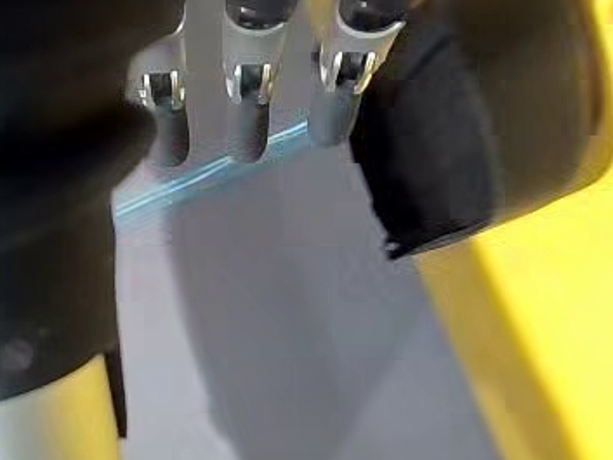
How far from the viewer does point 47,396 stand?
0.188ft

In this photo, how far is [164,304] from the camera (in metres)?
0.822

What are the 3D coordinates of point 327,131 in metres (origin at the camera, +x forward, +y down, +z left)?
(0.175, -0.032, -0.006)

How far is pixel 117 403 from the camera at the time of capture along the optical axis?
82mm

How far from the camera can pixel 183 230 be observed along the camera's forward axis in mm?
828

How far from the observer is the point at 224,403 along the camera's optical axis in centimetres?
80.3

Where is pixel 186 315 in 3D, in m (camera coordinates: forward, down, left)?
(0.818, 0.135, 0.190)

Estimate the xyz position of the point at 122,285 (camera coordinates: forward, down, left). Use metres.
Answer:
(0.830, 0.091, 0.302)

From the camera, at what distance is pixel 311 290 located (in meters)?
0.808

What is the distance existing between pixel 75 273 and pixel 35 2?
2.8 cm

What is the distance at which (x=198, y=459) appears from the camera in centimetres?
79.9

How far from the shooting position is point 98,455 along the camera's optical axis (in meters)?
0.067

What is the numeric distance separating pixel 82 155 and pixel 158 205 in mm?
816

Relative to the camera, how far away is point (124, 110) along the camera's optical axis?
5.4 cm

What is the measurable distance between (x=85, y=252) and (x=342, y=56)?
0.284 ft
